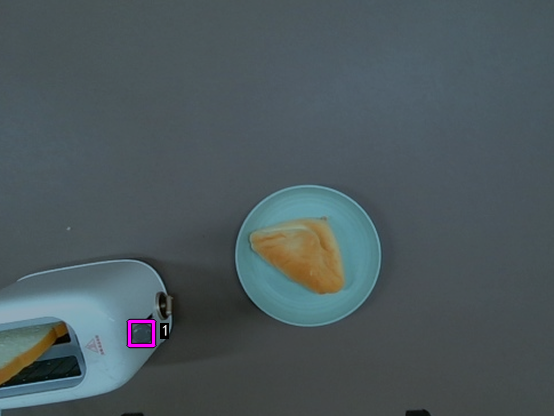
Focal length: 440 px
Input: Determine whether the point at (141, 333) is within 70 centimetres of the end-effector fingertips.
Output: Yes
